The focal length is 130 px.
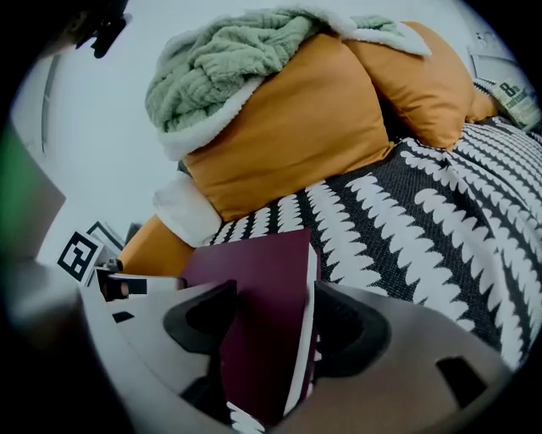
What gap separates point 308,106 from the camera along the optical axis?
162 millimetres

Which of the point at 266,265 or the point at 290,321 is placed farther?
the point at 266,265

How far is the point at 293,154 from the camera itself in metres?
0.22

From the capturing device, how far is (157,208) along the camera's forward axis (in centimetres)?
29.2

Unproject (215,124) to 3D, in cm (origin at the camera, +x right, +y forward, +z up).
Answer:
(-10.2, 17.7, 16.2)

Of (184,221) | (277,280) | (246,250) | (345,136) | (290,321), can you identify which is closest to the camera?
(290,321)

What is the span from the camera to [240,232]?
1.018 ft

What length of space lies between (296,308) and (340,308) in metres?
0.03

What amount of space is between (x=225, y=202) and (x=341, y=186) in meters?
0.28

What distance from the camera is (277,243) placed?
115 millimetres

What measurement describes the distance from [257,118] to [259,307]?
0.26m

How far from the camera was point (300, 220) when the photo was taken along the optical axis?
0.22m

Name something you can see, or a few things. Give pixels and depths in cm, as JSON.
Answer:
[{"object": "book", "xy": [254, 271], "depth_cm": 10.8}]

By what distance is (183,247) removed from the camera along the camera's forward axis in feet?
1.15

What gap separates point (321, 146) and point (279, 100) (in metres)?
0.10

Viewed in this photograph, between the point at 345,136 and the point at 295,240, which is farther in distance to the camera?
the point at 345,136

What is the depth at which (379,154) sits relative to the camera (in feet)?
0.68

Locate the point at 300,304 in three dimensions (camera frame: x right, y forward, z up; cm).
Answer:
(1.7, 7.7, -5.8)
